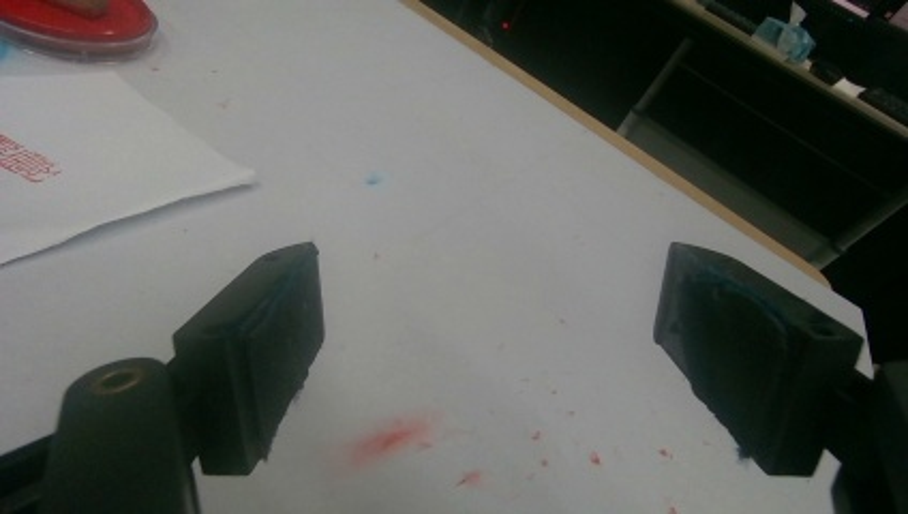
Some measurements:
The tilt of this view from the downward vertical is 51 degrees.
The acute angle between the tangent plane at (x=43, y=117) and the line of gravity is 88 degrees.
